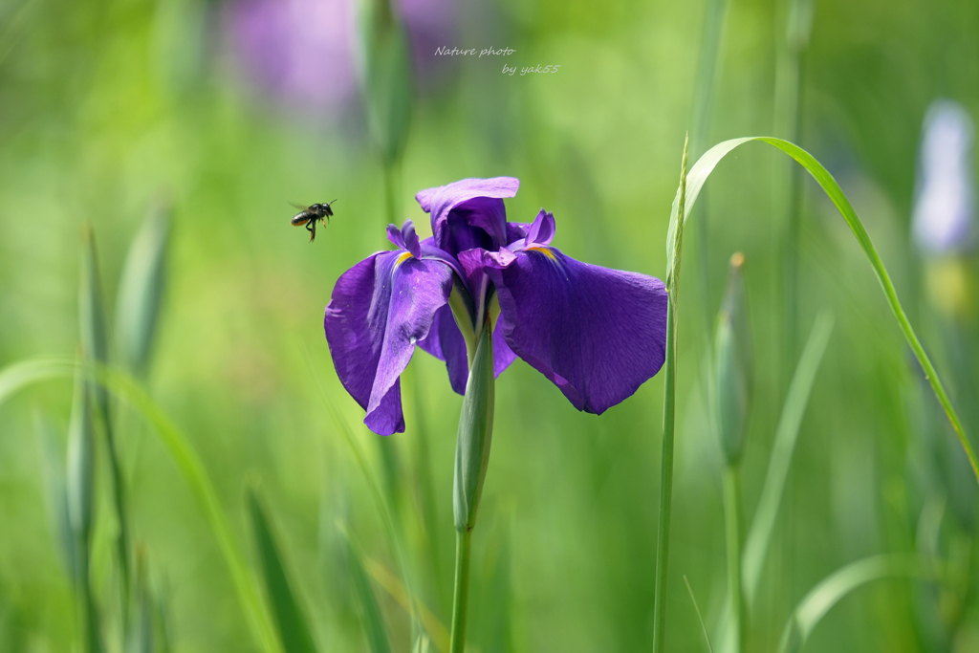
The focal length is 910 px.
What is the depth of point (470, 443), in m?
0.253
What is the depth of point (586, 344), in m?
0.262
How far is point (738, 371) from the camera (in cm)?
33.1
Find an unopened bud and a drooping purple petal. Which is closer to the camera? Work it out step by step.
Unopened bud: at (733, 364), depth: about 33.1 cm
Drooping purple petal: at (581, 324), depth: about 26.4 cm
Depths: 26.4 < 33.1
Closer: drooping purple petal
